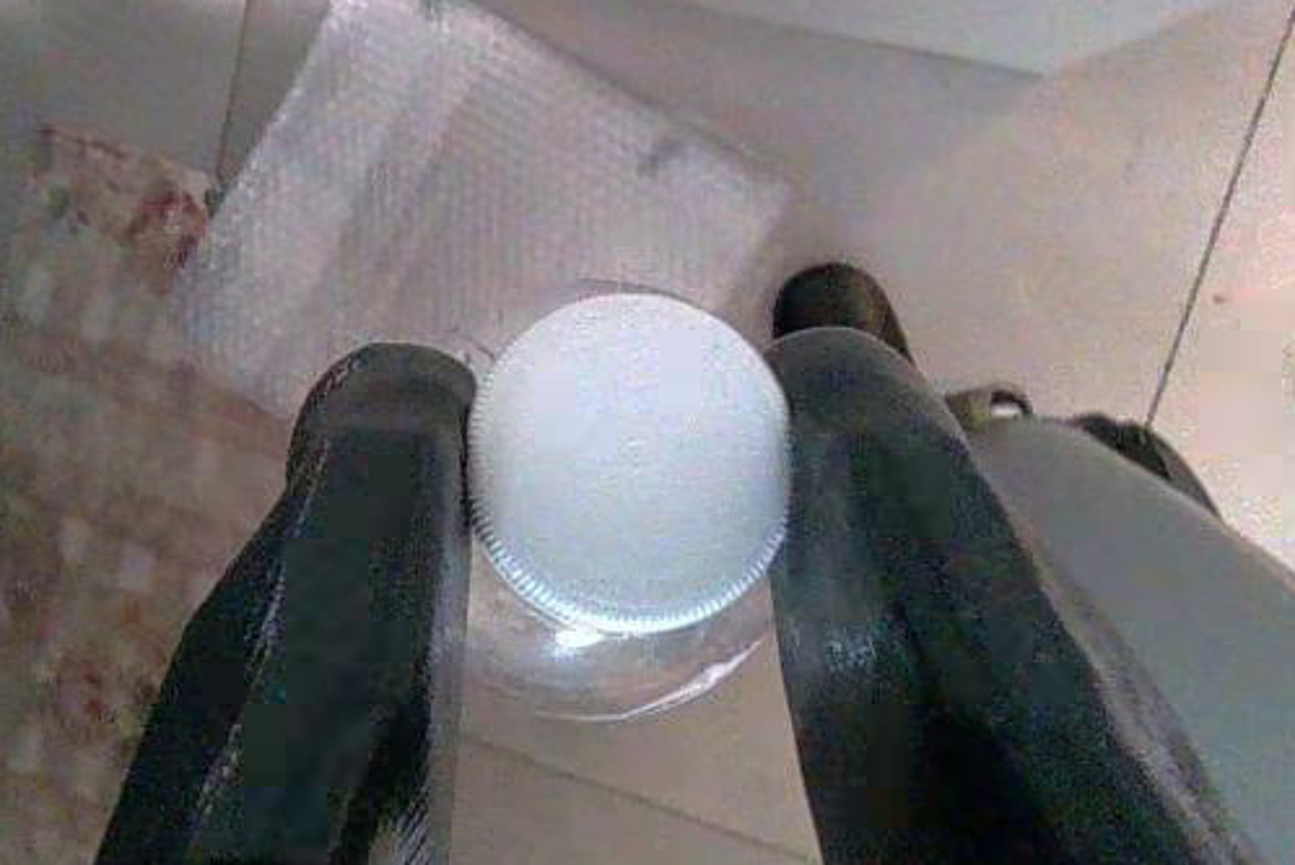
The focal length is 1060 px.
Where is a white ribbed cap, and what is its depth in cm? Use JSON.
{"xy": [629, 422], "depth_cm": 8.6}
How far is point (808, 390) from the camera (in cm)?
8.8
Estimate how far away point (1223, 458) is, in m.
0.601
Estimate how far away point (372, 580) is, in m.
0.068
